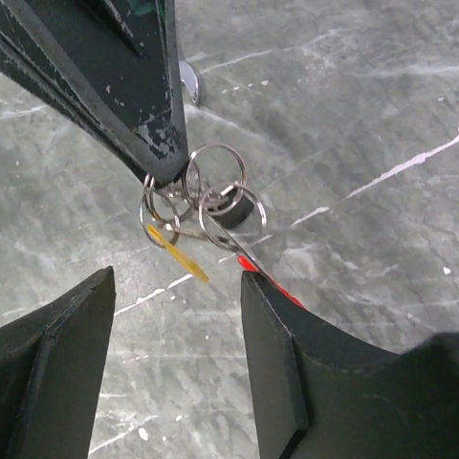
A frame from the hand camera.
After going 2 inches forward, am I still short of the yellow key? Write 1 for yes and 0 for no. 1
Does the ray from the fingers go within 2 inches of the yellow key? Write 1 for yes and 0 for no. 0
